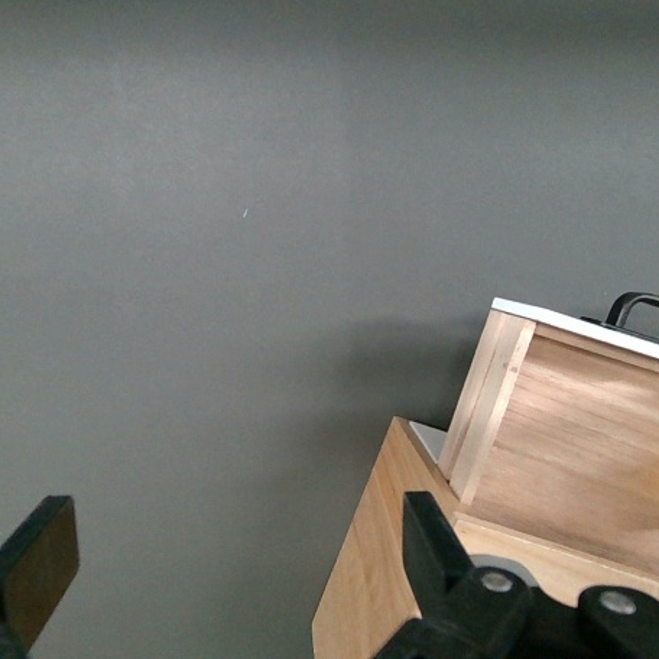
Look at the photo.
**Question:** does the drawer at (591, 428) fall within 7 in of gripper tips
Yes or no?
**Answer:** No.

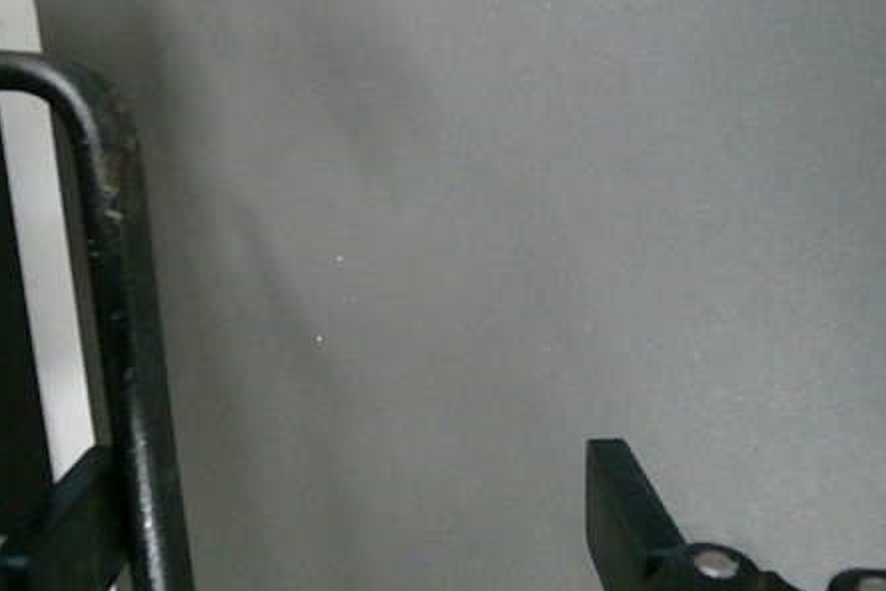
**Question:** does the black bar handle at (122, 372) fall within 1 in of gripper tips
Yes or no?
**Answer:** No.

